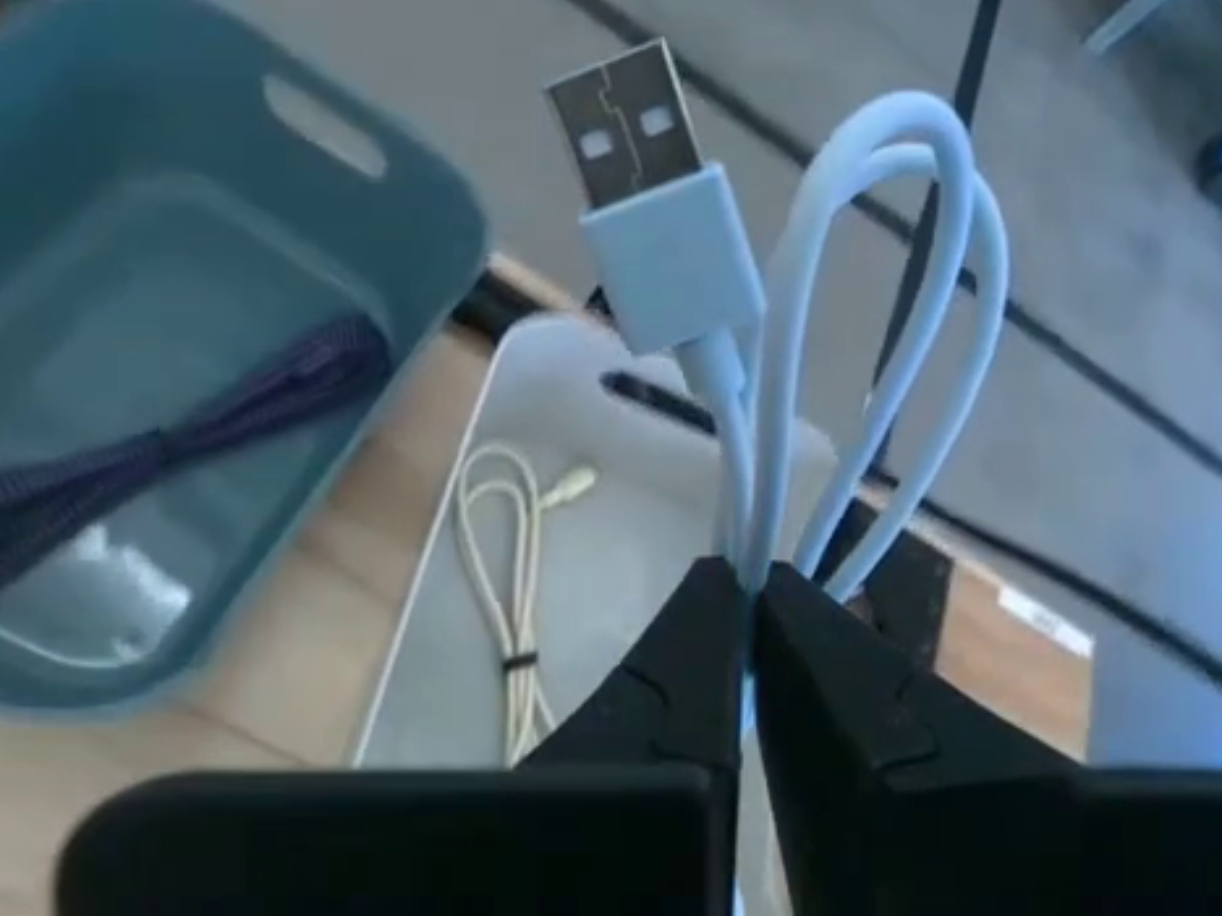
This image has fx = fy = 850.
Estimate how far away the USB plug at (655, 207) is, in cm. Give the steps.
Real span: about 3.1 cm
Endpoints: (607, 60), (699, 338)
Span in pixels = sqrt((699 - 607)^2 + (338 - 60)^2) = 293 px
Distance = focal length * real span / span in pixels = 850 * 3.1 / 293 = 9.0 cm
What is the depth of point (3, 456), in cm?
26.3
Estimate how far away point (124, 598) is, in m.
0.263
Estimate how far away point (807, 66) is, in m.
1.936
